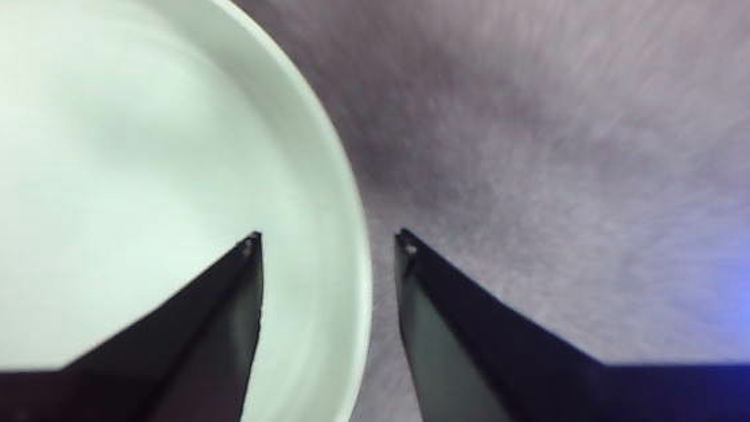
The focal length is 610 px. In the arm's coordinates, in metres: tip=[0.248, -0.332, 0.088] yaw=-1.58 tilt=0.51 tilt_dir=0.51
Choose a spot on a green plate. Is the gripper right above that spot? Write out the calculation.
Green plate: pixel (100, 124)
Where the gripper would land: (398, 237)
Gap right in the picture: about -0.103 m
Gap up in the picture: about 0.039 m
Picture right, in the arm's axes = (cos(yaw), sin(yaw)) = (cos(-1.58), sin(-1.58)) = (-0.009, -1.000)
Picture up, in the arm's axes = (-sin(yaw), cos(yaw)) = (1.000, -0.009)
Move = gap right * picture right + gap up * picture up = -0.103 * (-0.009, -1.000) + 0.039 * (1.000, -0.009) = (0.040, 0.103) m
Goal = tip + move = (0.248, -0.332) + (0.040, 0.103) = (0.288, -0.229) m
Length of the move = sqrt(0.040^2 + 0.103^2) = 0.110 m
Lined up (within 0.02 m)? 0.110 >= 0.02, so no
